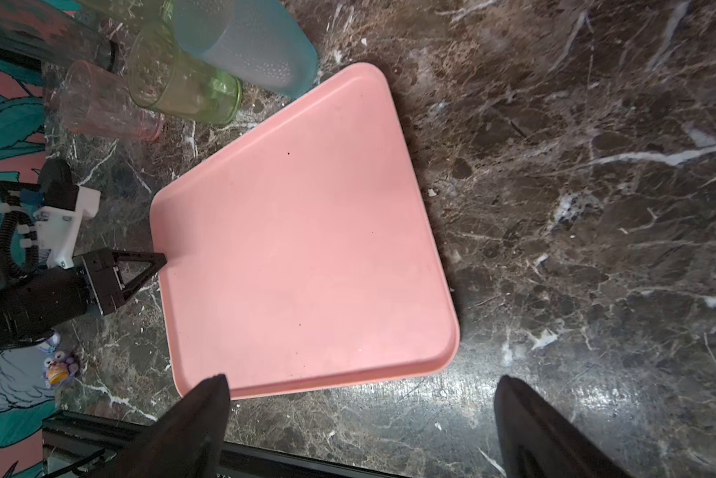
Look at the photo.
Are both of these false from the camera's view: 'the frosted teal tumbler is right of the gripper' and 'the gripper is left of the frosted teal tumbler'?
yes
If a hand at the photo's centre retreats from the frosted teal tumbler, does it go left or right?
right
